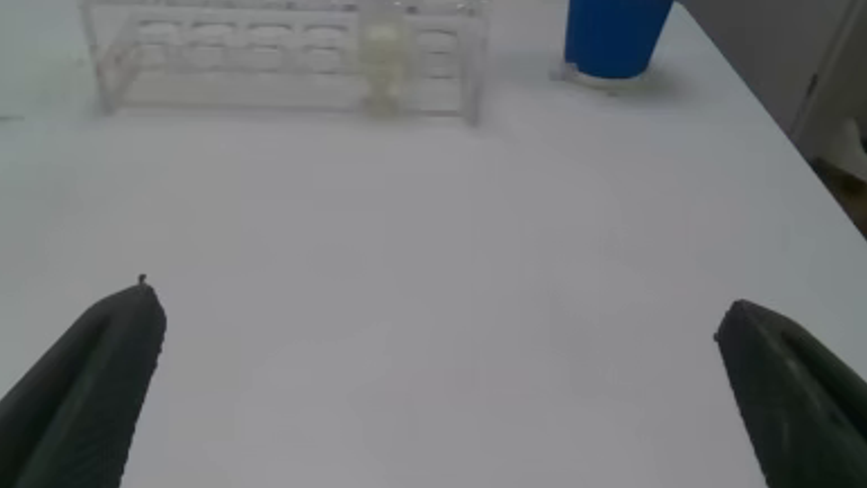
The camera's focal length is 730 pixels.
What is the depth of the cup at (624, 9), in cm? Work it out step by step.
Physical size ~ 6.1 cm
Opposite edges: (571, 5), (667, 13)
Size in the image = sqrt((667 - 571)**2 + (13 - 5)**2) = 96 px
Distance from the camera = focal length * physical size / size in the image = 730 * 6.1 / 96 = 46.4 cm
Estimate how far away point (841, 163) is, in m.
1.681
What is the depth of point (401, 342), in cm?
32.1
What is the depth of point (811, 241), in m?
0.383
